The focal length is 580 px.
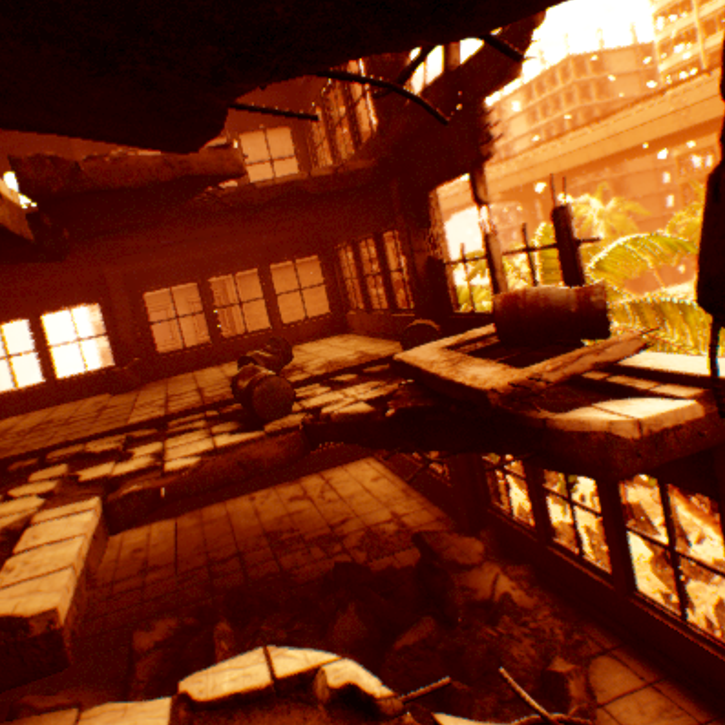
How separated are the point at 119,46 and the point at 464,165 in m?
5.80

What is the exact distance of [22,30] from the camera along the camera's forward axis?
1.80 m

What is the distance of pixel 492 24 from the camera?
5.56 ft

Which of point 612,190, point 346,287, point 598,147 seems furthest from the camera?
point 612,190

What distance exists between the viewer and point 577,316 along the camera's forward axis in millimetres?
5181

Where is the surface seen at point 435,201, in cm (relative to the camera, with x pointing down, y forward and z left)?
(-245, 884, -105)

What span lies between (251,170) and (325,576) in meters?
21.3

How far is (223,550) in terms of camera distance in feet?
34.6

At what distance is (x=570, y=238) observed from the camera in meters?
5.89

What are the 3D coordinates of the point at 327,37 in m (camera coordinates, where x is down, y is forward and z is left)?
(-1.06, 1.85, 0.12)

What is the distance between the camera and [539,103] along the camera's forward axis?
264 ft

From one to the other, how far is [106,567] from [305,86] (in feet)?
34.1

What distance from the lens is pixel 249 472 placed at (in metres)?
6.02

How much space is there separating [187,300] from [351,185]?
18449mm

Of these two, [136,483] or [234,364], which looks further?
[234,364]

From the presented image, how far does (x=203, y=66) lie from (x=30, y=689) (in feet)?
28.1

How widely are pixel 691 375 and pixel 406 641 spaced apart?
11.4 ft

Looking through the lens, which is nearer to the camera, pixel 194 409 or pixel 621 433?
pixel 621 433

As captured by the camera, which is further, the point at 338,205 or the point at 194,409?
the point at 338,205

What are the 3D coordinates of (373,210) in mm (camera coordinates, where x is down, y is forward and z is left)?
(-2724, 10333, -142)

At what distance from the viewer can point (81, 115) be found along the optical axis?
8.58ft

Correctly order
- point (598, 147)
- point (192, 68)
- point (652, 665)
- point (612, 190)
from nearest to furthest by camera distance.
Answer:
point (192, 68) < point (652, 665) < point (598, 147) < point (612, 190)

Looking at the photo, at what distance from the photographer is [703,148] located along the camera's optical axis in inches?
2443
